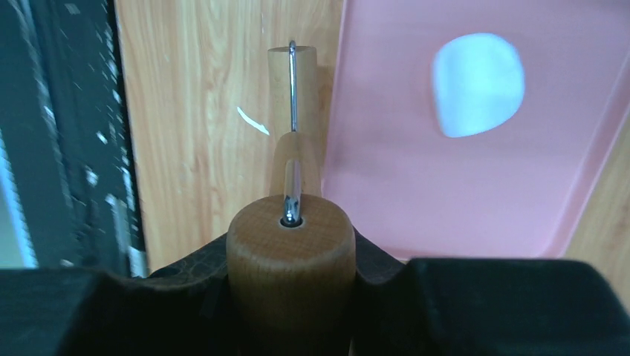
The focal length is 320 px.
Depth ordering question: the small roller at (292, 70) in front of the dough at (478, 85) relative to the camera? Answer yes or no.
yes
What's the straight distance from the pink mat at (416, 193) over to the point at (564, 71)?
14.4 cm
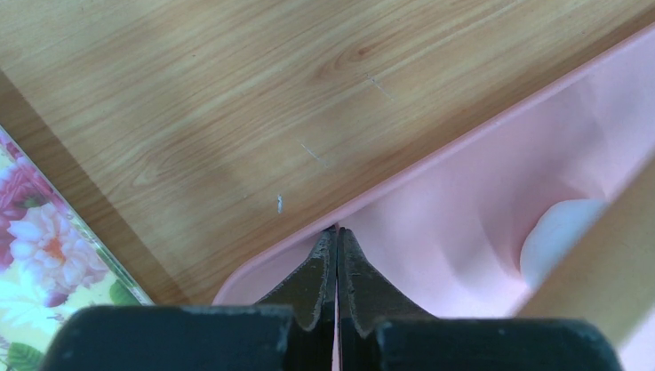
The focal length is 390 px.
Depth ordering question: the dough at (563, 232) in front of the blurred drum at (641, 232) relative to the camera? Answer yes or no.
no
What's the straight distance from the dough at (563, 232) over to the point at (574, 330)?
14.8 cm
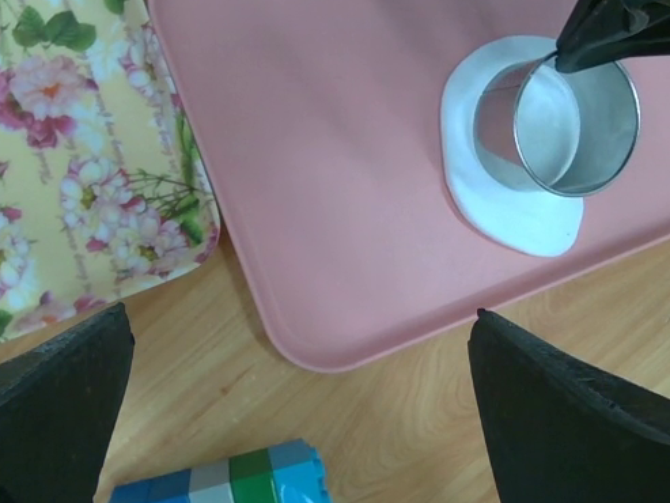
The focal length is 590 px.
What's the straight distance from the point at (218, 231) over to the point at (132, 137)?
6.1 cm
